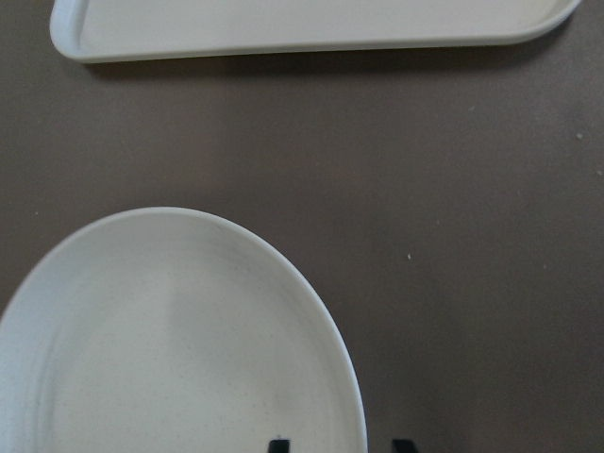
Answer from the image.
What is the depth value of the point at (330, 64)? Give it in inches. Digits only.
9.1
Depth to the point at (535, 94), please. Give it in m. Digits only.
0.197
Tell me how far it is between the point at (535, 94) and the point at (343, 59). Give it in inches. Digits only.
3.7
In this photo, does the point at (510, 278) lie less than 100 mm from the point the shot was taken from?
no
